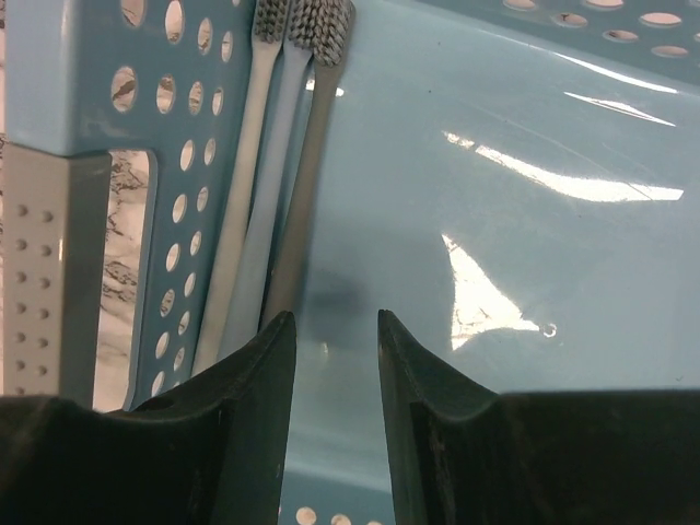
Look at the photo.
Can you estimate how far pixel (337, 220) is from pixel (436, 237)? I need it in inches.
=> They're about 1.5 in apart.
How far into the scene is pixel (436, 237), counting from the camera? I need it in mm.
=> 158 mm.
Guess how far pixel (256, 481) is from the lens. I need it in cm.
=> Roughly 8.7 cm.
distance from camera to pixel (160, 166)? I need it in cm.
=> I'd say 10.2 cm.
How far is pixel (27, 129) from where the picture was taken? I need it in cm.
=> It's 6.8 cm away.
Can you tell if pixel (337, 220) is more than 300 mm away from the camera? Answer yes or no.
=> No.
